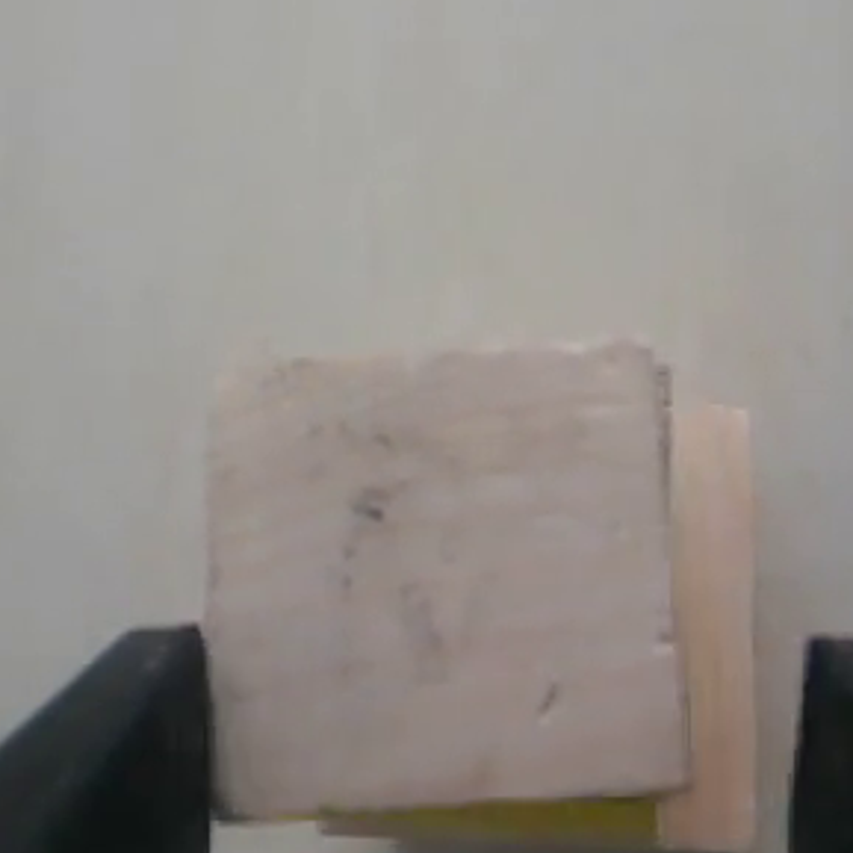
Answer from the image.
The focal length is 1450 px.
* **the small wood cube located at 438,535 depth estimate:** 13 centimeters
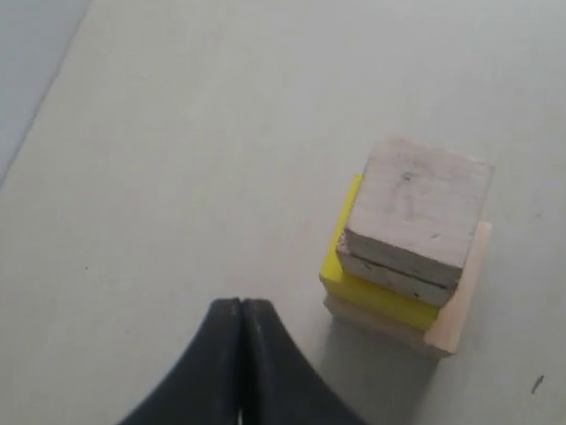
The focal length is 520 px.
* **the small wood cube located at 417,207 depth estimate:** 18 centimeters
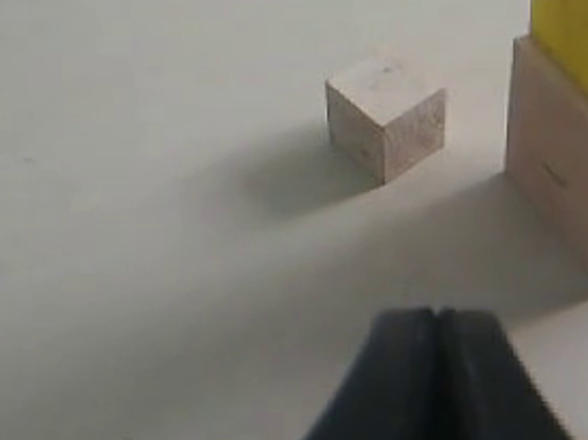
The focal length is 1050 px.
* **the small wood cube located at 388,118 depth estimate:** 45 centimeters
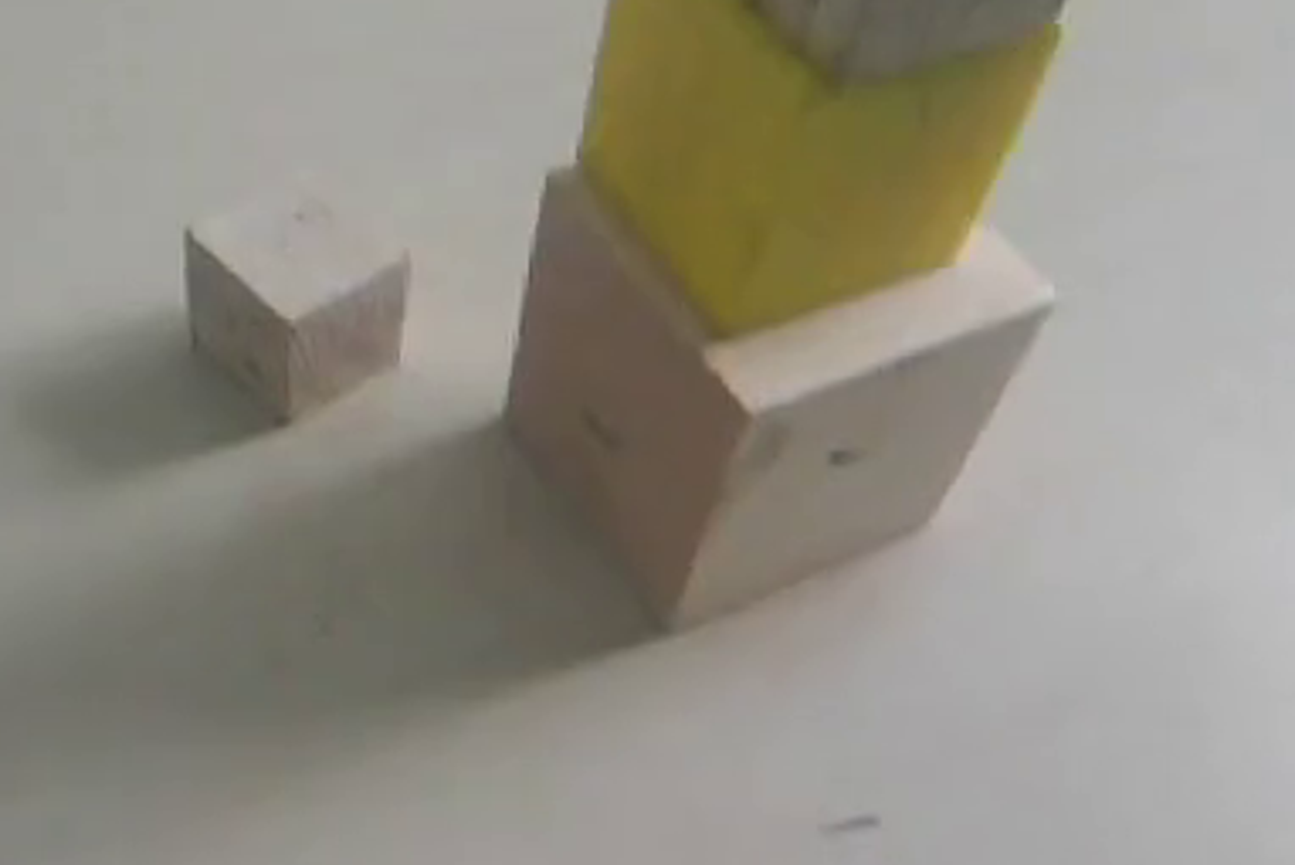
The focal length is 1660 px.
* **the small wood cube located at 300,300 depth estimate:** 39 centimeters
